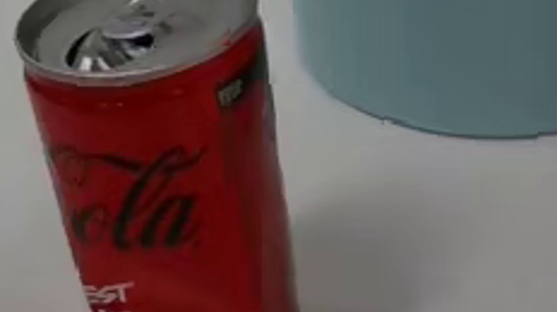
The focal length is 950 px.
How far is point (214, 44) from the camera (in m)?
0.184
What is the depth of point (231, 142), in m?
0.193
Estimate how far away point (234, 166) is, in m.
0.196
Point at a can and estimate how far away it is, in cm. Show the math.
Pixel: (164, 188)
Endpoints: (59, 204), (280, 169)
Span in pixels = √((280 - 59)² + (204 - 169)²) = 224 px
Real span ≈ 4.9 cm
Depth = focal length · real span / span in pixels = 950 · 4.9 / 224 = 20.8 cm
